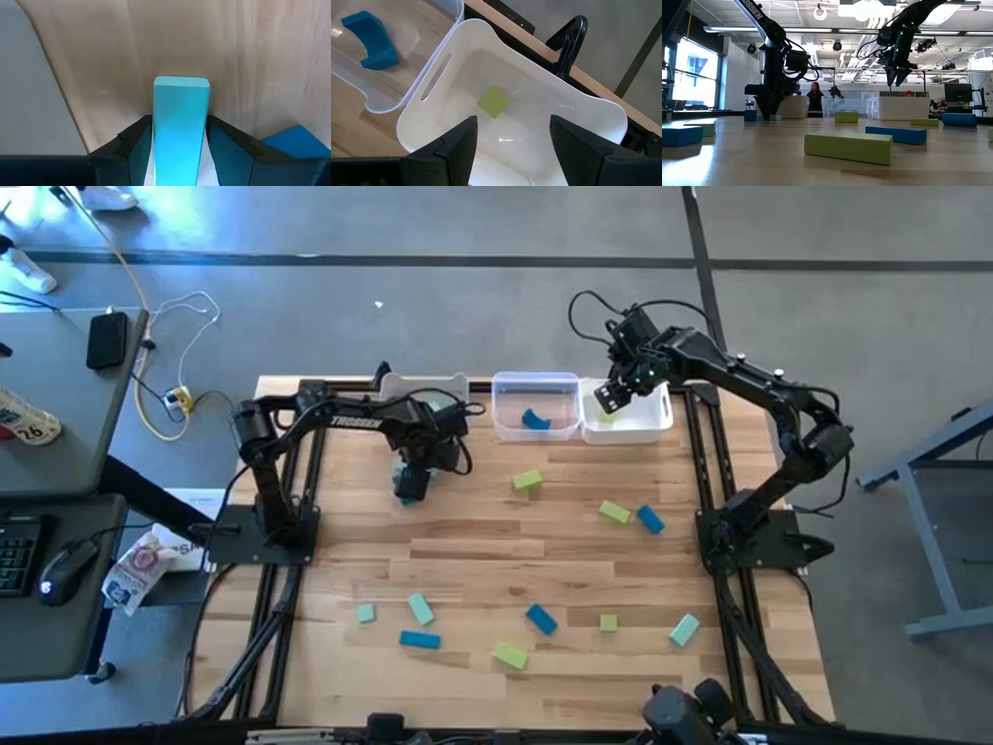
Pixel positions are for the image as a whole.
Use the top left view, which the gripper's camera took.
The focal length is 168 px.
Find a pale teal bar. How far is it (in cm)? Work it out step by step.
Location: (180, 128)
Edge pixels: (153, 130), (204, 132)
Size in the image = sqrt((204 - 153)^2 + (132 - 130)^2) = 51 px
True size: about 2.9 cm
Depth = focal length * true size / size in the image = 168 * 2.9 / 51 = 9.6 cm
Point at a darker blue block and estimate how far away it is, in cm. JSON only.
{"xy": [289, 144], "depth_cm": 9.8}
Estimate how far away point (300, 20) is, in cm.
8.0
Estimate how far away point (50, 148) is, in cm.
12.0
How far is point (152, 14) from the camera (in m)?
0.08
